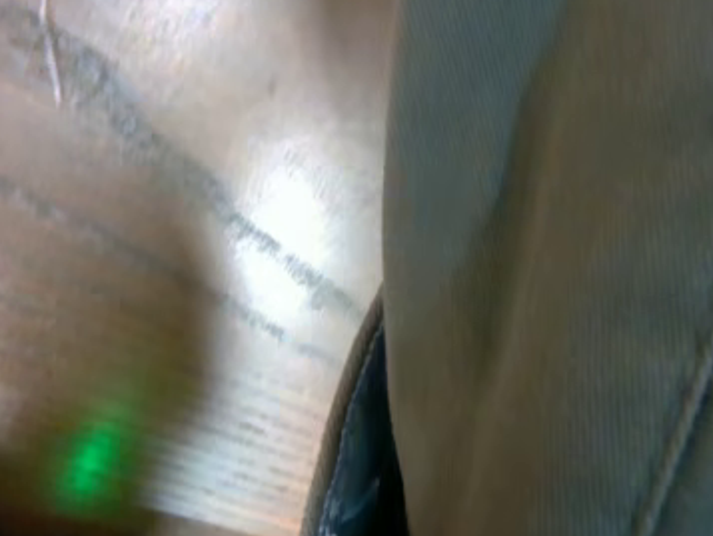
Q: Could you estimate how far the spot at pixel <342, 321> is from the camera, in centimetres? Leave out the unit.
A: 13.9
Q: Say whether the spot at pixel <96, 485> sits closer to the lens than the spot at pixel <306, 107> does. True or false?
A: False.
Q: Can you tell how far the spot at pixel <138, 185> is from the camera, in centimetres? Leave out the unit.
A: 12.0
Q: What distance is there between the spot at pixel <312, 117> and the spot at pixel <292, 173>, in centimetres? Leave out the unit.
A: 1.2
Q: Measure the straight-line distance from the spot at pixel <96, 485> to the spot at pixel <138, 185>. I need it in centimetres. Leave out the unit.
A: 9.7
